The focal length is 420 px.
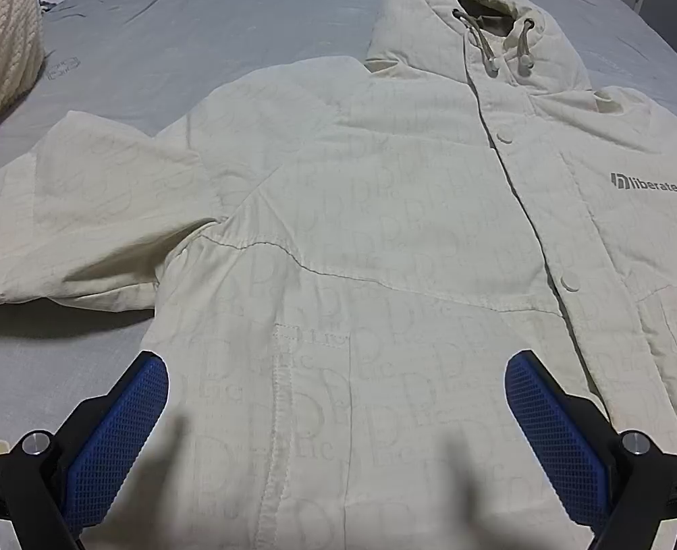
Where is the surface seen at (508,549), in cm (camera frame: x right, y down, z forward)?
(6.6, 10.9, 12.7)

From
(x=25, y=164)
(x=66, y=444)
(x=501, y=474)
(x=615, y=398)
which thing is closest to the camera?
(x=66, y=444)

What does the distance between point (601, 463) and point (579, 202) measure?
0.937 ft

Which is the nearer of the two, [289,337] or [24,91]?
[289,337]

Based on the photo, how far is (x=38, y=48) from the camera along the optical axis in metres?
0.46

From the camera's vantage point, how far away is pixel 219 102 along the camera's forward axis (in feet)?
1.08

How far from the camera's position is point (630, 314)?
0.23 metres

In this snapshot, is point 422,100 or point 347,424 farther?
point 422,100

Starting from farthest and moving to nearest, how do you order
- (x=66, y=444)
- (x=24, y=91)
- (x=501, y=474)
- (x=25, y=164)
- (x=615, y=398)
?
(x=24, y=91) > (x=25, y=164) > (x=615, y=398) > (x=501, y=474) > (x=66, y=444)

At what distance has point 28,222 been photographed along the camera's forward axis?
0.25 metres

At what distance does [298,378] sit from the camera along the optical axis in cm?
18.1

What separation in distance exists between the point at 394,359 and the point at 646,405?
0.525 feet

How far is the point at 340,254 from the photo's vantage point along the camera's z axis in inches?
9.77

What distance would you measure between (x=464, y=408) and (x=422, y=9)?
1.292 ft

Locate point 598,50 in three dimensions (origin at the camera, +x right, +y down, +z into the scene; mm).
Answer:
(450, -375, 535)

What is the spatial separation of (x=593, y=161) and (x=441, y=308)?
0.774 feet

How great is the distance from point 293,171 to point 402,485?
0.696ft

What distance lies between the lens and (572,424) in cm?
7.7

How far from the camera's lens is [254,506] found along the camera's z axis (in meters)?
0.13

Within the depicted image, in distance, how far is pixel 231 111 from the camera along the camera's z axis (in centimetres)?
32.4

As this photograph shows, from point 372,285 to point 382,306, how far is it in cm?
1.6

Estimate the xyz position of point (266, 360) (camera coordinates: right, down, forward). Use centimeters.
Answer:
(-3.2, 3.9, 18.4)
